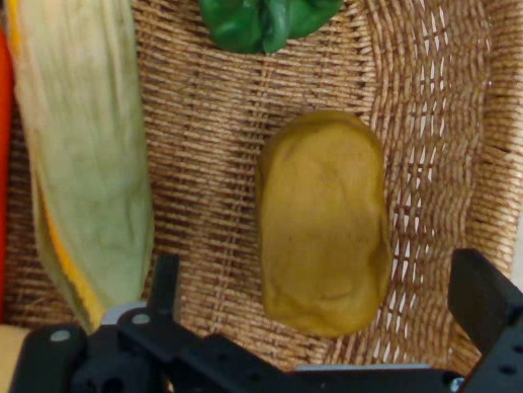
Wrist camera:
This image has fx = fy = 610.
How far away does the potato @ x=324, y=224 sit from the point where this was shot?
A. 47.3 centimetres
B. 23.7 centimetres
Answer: B.
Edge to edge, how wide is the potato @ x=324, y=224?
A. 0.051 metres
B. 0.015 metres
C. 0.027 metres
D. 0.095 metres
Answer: A.
